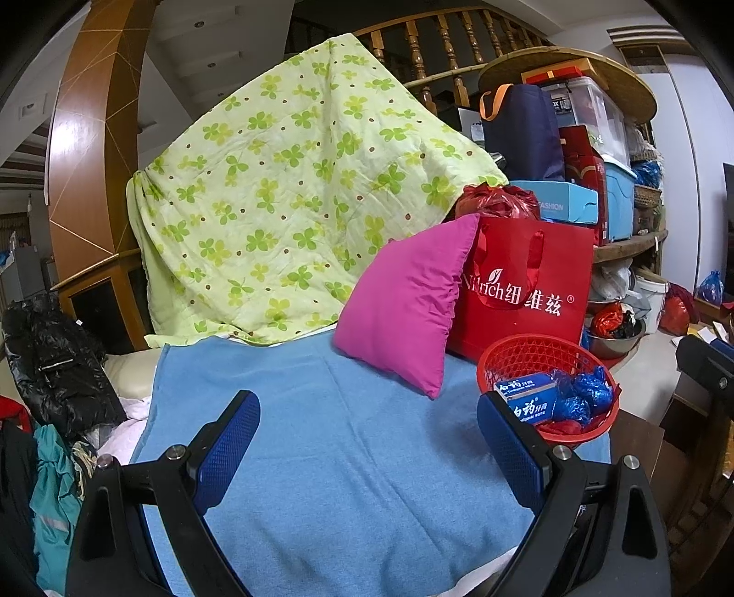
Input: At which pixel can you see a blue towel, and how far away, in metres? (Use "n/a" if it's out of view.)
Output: (x=330, y=459), 0.424 m
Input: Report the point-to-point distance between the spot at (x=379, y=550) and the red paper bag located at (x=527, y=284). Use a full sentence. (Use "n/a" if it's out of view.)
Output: Between the spot at (x=379, y=550) and the red paper bag located at (x=527, y=284), the distance is 0.503 m.
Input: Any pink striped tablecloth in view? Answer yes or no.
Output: no
